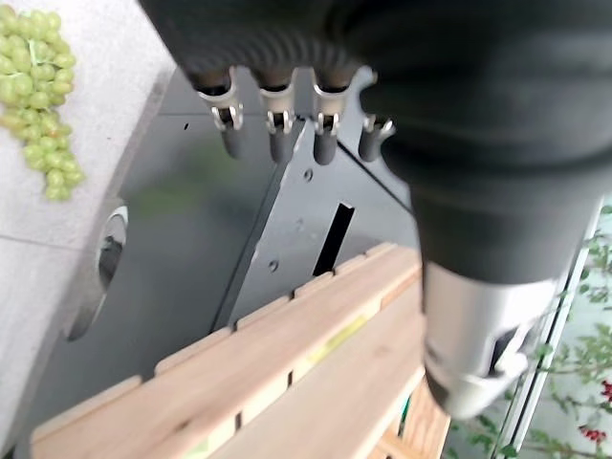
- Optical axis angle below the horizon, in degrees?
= 39
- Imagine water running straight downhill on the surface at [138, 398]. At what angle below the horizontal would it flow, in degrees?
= 90
